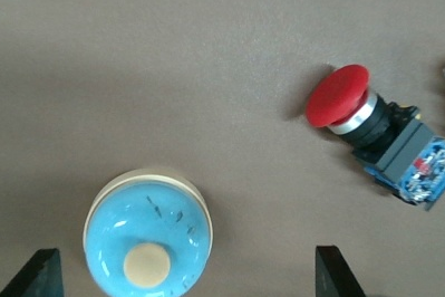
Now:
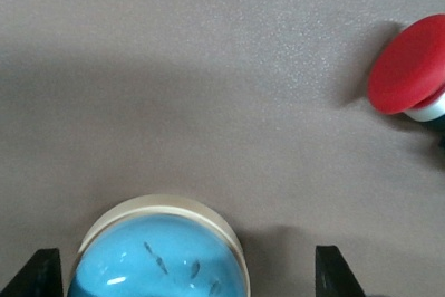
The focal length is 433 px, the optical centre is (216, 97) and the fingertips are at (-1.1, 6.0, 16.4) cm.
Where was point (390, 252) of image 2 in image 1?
[312, 225]
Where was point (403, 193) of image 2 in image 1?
[324, 184]
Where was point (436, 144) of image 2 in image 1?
[350, 152]
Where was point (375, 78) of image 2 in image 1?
[312, 102]
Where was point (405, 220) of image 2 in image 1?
[324, 203]
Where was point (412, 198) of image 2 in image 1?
[330, 188]
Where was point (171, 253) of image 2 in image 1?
[164, 204]
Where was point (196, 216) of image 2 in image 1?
[181, 184]
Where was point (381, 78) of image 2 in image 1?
[316, 102]
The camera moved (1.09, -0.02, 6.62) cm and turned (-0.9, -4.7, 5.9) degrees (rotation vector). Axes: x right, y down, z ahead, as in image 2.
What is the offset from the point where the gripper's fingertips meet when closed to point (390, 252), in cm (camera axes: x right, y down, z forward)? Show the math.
Same point in image 1: (312, 225)
Lens distortion: small
Corrected for the turn = (312, 225) rotated by (0.9, 4.7, -5.9) degrees = (362, 208)
Parallax in y = 208 - 252 = -44 px
Pixels from centre = 208 - 97 = 111 px
Depth = (focal length × move down - pixels from centre × move ahead) / parallax = (433 × (-0.02) - 111 × 6.62) / (-44) = (-8.66 - 734.82) / (-44) = -743.48 / (-44) = 16.9 cm
Right of the camera = (x - centre x) × depth / focal length = (390 - 216) × 16.9 / 433 = 6.8 cm
Down from the camera = (y - centre y) × depth / focal length = (252 - 97) × 16.9 / 433 = 6.0 cm
From the fingertips = (right, down, depth) - fingertips = (6.8, 6.0, 16.9) - (-1.1, 6.0, 16.4) = (7.9, 0.0, 0.5) cm
Would closing now pinch that exact spot? no
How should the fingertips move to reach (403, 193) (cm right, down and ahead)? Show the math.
Same point in image 1: (324, 184)
Lens distortion: small
Corrected for the turn = (324, 184) rotated by (0.9, 4.7, -5.9) degrees = (370, 165)
Parallax in x = 370 - 403 = -33 px
Pixels from centre = 370 - 216 = 154 px
Depth = (focal length × move right - pixels from centre × move ahead) / parallax = (433 × 1.09 - 154 × 6.62) / (-33) = (471.97 - 1019.48) / (-33) = -547.51 / (-33) = 16.6 cm
Right of the camera = (x - centre x) × depth / focal length = (403 - 216) × 16.6 / 433 = 7.2 cm
Down from the camera = (y - centre y) × depth / focal length = (193 - 97) × 16.6 / 433 = 3.7 cm
From the fingertips = (right, down, depth) - fingertips = (7.2, 3.7, 16.6) - (-1.1, 6.0, 16.4) = (8.3, -2.3, 0.2) cm
Would closing now pinch that exact spot? no
